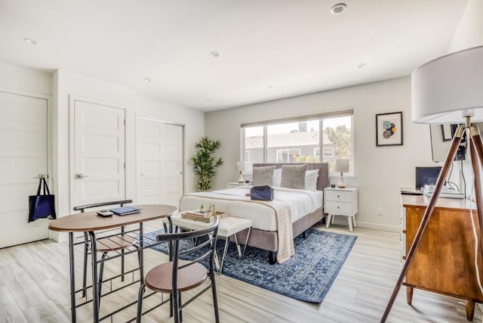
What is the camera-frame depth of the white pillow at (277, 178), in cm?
455.5
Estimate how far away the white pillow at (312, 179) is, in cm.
423.4
